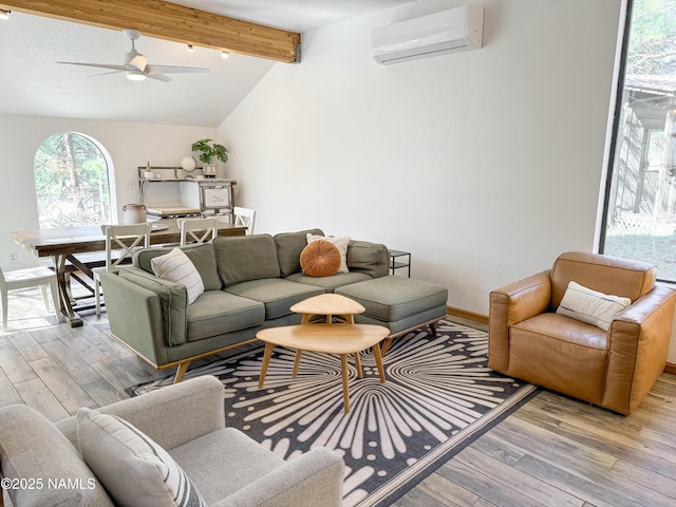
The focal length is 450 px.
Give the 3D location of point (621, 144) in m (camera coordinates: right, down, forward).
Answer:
(2.13, -0.82, 3.42)

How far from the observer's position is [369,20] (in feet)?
15.5

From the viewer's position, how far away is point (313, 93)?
548 centimetres

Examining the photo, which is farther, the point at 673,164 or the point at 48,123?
the point at 48,123

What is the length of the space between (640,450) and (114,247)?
14.0ft

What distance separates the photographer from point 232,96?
650cm

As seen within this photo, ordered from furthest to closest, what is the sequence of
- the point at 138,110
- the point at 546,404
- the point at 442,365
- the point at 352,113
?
the point at 138,110, the point at 352,113, the point at 442,365, the point at 546,404

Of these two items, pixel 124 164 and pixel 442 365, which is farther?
pixel 124 164

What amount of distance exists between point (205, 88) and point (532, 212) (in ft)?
14.9

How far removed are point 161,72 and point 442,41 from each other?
2517 millimetres

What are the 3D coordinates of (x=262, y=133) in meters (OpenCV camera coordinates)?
(-1.05, -1.67, 6.34)

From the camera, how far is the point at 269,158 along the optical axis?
20.6 ft

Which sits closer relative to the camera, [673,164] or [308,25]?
[673,164]

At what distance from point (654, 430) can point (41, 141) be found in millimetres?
6807

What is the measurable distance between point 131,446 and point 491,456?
5.95 feet

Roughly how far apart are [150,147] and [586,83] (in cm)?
563

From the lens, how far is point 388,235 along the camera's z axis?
4.89 metres

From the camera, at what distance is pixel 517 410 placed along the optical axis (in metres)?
2.71

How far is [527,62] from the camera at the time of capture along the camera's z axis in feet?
12.0

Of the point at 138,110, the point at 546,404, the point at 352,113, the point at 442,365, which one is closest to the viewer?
the point at 546,404

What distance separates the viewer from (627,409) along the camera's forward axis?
2.58 metres

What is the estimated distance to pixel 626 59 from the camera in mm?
3316

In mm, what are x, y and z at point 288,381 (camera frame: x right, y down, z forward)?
(-328, 856, 3031)
